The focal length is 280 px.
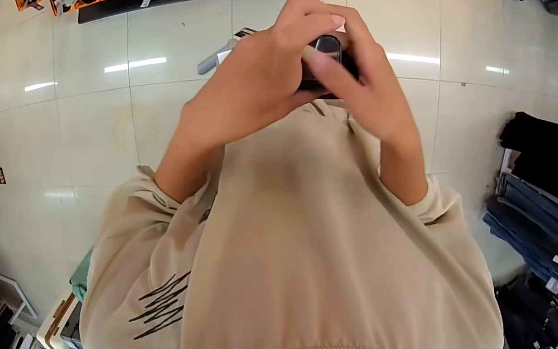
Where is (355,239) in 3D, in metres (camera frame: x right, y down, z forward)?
(0.076, 0.066, 0.271)

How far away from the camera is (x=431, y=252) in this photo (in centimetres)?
27.3

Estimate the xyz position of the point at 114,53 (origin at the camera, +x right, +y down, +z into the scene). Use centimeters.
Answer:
(-96.4, -67.3, 131.6)

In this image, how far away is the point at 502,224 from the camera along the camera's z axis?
54.66 inches

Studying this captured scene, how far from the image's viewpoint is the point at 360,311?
7.67 inches

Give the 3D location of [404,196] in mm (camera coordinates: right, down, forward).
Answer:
(157, 30, 328)

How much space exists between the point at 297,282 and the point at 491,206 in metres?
1.976

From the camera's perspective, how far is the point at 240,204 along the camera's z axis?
0.974 feet

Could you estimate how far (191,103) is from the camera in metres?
0.241

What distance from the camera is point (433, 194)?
0.363 m

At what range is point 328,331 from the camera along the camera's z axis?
181mm

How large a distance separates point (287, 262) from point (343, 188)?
0.156 metres

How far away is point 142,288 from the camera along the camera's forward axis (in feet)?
0.678

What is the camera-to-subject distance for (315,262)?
236 mm
